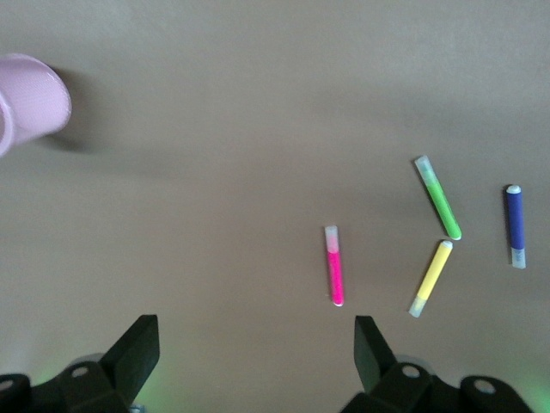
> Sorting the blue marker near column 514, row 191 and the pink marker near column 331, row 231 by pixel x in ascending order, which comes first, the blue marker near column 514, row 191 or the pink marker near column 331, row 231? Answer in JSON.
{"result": "the pink marker"}
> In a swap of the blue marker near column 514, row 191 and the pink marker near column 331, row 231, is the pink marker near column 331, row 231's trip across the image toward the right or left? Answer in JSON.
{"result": "right"}
